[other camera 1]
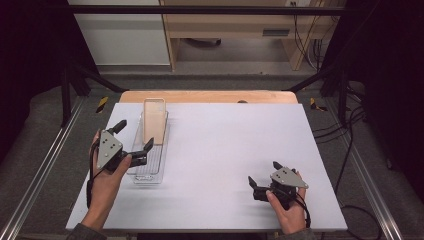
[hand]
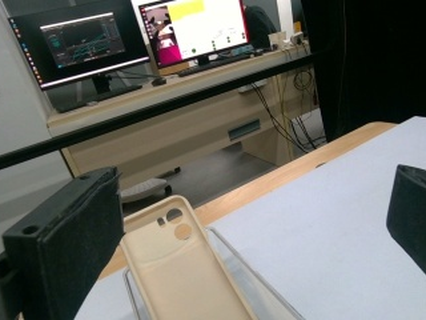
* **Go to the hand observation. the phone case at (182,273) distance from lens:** 11.1 in.
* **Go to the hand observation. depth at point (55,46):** 60.1 in.
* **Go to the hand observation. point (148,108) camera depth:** 43.2 in.
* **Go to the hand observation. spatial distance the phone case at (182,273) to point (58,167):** 47.1 in.
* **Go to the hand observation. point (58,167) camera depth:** 50.5 in.
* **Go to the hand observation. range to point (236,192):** 22.1 in.
